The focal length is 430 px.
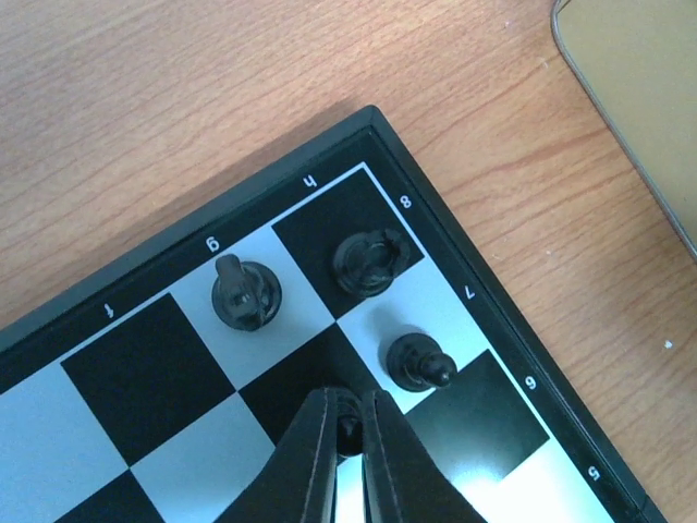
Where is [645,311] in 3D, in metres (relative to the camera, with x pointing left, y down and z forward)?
(-0.105, 0.017, 0.147)

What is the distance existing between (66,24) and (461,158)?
134 millimetres

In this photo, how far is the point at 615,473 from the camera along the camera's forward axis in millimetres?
122

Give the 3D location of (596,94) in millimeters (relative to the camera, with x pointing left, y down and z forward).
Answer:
(-91, -61, 152)

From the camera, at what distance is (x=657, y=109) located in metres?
0.136

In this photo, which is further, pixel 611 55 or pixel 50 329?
pixel 611 55

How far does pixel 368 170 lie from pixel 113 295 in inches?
3.01

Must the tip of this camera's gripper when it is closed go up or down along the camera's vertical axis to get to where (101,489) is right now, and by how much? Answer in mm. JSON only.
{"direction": "down", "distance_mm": 21}

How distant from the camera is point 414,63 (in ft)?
0.482

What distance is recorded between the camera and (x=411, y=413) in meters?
0.116

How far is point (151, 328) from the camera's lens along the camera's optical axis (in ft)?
0.359

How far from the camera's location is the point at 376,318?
11.8 centimetres

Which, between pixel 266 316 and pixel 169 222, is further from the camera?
pixel 169 222

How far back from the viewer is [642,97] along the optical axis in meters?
0.138

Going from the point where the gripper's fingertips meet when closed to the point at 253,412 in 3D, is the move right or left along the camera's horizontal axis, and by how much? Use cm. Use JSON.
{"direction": "left", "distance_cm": 2.5}

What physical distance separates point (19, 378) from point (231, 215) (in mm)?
66

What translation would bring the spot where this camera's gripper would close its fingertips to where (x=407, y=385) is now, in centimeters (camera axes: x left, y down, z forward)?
(-1.5, -0.3, 1.7)

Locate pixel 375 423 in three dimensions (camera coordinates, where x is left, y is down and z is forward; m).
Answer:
(-0.005, 0.029, 0.077)

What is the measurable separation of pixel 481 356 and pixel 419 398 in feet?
0.070

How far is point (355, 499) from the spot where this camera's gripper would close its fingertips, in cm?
3.2

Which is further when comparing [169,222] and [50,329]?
[169,222]

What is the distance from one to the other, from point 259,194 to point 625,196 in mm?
129

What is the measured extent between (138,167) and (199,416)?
0.077 meters

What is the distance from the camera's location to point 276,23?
14.2 cm

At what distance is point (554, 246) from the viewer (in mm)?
146
